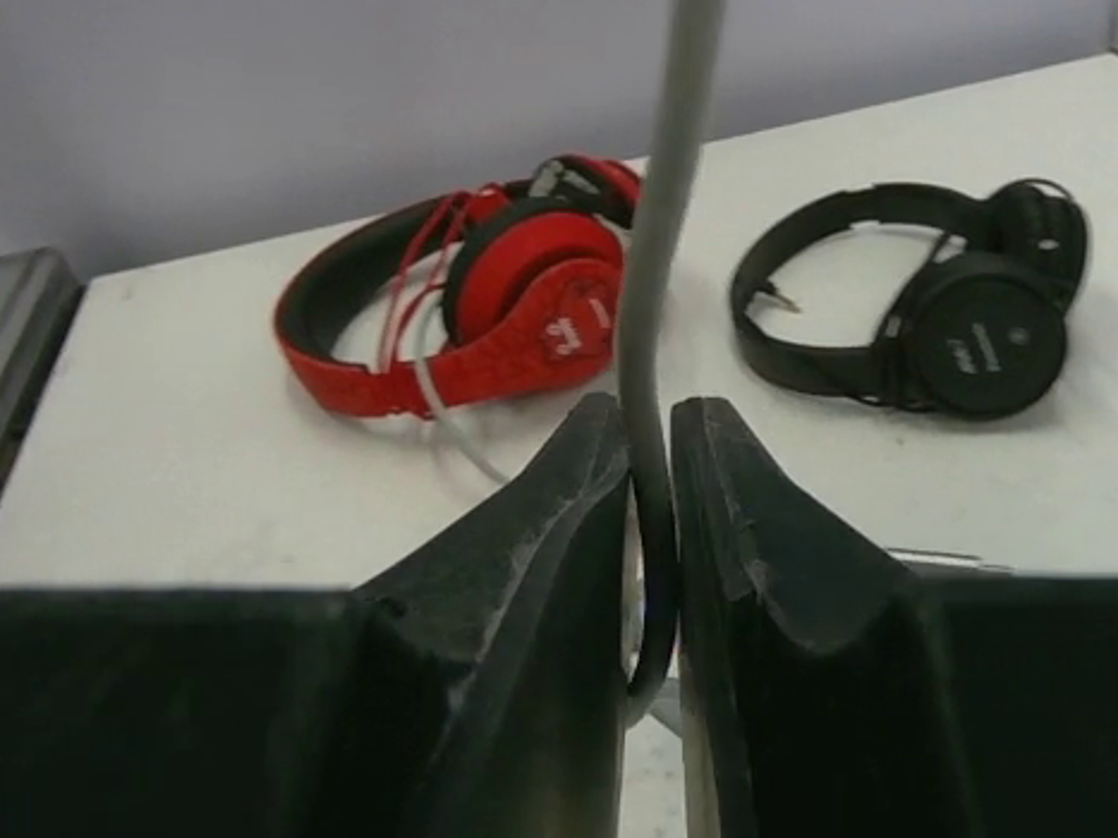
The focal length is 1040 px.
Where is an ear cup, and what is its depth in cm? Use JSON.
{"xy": [537, 233], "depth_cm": 46.0}
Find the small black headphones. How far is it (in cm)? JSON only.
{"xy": [968, 348], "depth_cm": 43.0}
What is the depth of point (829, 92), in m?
0.74
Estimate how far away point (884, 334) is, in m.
0.44
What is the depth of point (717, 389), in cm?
48.9
